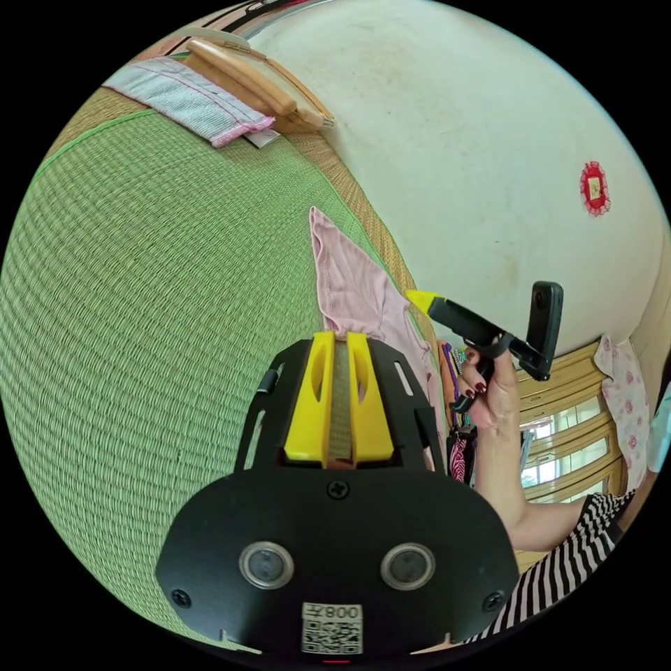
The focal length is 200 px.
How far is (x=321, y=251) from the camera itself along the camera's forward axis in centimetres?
23.1

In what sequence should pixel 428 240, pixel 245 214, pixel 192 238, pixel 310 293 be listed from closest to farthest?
1. pixel 192 238
2. pixel 245 214
3. pixel 310 293
4. pixel 428 240

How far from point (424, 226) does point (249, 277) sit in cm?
62.0

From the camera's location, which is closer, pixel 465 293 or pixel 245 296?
pixel 245 296

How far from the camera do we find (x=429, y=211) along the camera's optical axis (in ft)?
1.633

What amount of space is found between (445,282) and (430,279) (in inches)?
2.68

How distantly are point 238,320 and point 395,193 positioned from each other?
0.594 m

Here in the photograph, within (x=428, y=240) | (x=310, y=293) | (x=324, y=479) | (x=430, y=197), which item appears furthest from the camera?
(x=428, y=240)

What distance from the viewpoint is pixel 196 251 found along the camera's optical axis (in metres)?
0.110

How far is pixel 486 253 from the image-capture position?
0.572m

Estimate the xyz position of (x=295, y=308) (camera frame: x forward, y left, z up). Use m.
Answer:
(0.182, 0.041, 0.031)

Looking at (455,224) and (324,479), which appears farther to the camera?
(455,224)

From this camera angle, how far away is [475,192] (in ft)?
1.346

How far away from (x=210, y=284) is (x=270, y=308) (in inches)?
2.08

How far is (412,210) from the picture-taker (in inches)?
19.94

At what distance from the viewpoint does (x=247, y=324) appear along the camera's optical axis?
13.6cm

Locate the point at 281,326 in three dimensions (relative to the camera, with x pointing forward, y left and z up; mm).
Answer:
(163, 49, 13)

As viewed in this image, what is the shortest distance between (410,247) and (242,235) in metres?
0.616

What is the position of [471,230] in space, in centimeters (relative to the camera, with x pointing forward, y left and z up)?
(51.7, -45.2, 37.8)

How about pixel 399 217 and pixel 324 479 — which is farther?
pixel 399 217

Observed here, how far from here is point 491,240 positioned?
0.527m

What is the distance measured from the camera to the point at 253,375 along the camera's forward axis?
0.131m

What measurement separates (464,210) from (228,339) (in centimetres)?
72.1
